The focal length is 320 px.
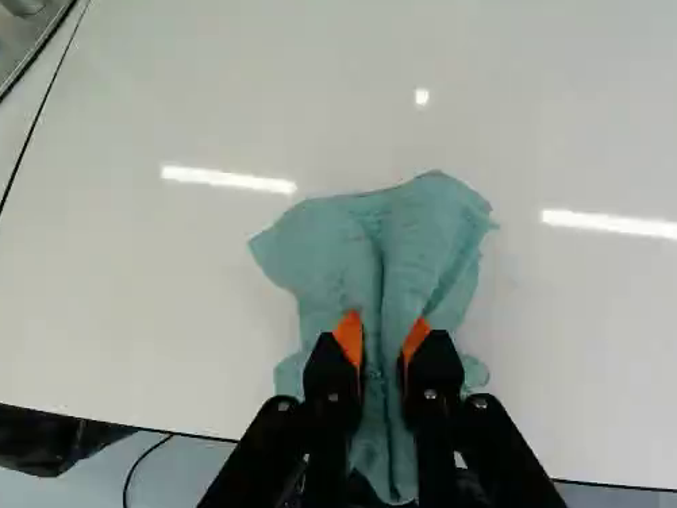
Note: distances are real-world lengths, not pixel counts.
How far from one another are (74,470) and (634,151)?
1.554 m

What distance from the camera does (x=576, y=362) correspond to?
0.212 m

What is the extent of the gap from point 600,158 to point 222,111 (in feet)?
1.141

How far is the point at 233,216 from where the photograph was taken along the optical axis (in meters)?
0.284

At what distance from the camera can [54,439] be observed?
0.691 meters

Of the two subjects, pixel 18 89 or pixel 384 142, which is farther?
pixel 18 89

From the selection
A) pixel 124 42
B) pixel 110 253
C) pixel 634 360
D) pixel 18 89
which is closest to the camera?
pixel 634 360

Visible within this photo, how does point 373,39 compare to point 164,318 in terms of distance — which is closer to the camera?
point 164,318

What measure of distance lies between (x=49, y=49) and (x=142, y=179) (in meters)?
0.319

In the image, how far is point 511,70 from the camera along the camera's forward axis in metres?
0.295

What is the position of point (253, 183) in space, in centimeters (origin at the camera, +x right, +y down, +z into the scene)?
(-7.2, -6.1, 29.4)

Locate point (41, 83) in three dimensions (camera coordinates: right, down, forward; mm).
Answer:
(-355, -205, 433)

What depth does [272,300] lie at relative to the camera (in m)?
0.257

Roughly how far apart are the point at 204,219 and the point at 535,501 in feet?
0.924

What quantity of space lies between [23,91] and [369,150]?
44.9 centimetres

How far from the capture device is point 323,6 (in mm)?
349

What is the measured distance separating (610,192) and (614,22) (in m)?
0.193

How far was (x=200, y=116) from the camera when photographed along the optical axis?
32.6cm

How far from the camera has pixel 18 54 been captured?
46.1 centimetres

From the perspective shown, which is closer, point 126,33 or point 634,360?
point 634,360

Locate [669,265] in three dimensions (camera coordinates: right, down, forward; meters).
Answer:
(0.264, 0.009, 0.222)

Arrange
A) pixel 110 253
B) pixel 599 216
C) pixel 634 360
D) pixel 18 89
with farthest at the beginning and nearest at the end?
pixel 18 89 > pixel 110 253 > pixel 599 216 > pixel 634 360

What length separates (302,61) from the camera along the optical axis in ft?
1.089
